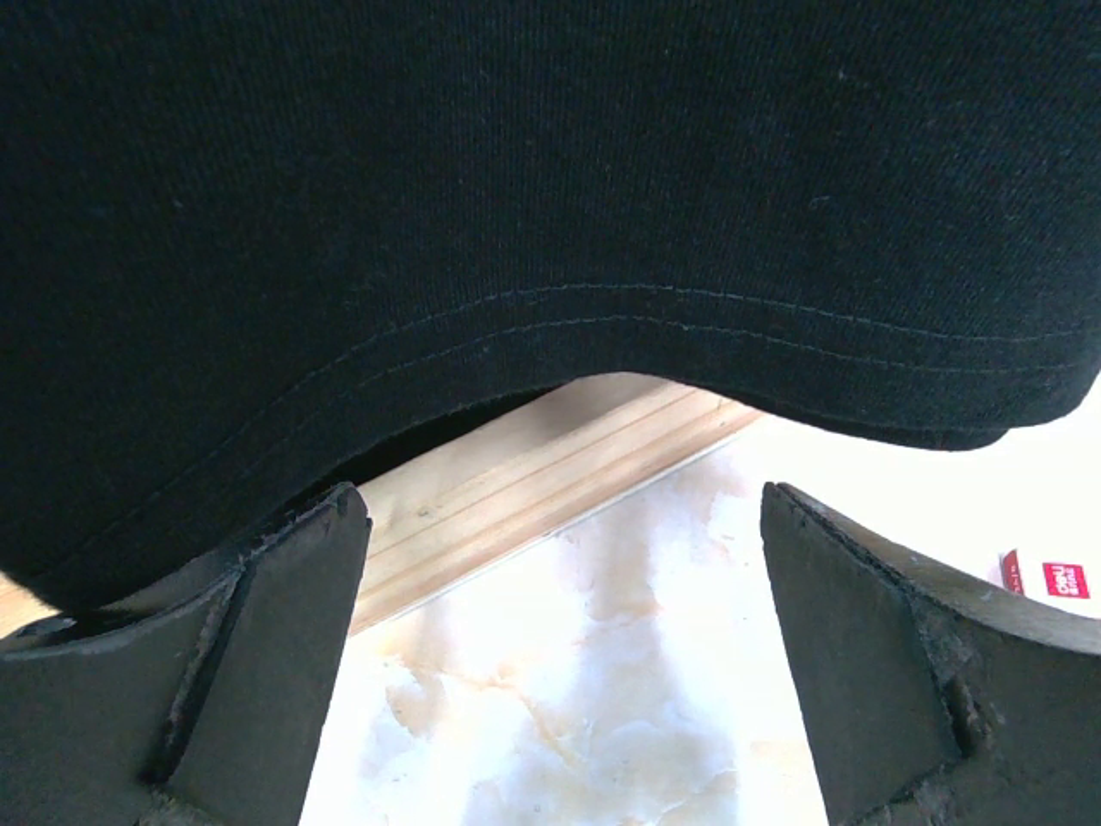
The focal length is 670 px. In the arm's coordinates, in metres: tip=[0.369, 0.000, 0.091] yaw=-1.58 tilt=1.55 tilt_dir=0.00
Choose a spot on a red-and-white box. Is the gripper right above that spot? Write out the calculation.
Red-and-white box: pixel (1053, 580)
Spot straight below the gripper: (597, 632)
Gap right in the picture: about 0.132 m
Gap up in the picture: about 0.005 m
Picture right, in the arm's axes = (cos(yaw), sin(yaw)) = (cos(-1.58), sin(-1.58)) = (-0.009, -1.000)
Picture up, in the arm's axes = (-sin(yaw), cos(yaw)) = (1.000, -0.009)
Move = gap right * picture right + gap up * picture up = 0.132 * (-0.009, -1.000) + 0.005 * (1.000, -0.009) = (0.004, -0.132) m
Target = tip + move = (0.369, 0.000) + (0.004, -0.132) = (0.373, -0.132) m
Length of the move = sqrt(0.004^2 + (-0.132)^2) = 0.132 m
Lined up (within 0.02 m)? 0.132 >= 0.02, so no
